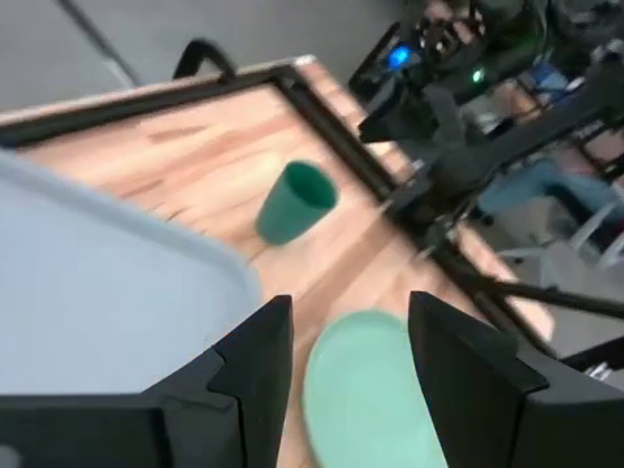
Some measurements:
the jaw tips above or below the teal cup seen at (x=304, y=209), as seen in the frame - Below.
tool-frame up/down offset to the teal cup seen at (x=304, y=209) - Down 8.2 cm.
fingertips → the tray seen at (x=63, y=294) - 37.3 cm.
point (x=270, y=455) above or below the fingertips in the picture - Below.
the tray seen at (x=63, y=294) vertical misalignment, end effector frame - Down 12.7 cm.
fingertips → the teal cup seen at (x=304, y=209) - 39.0 cm.
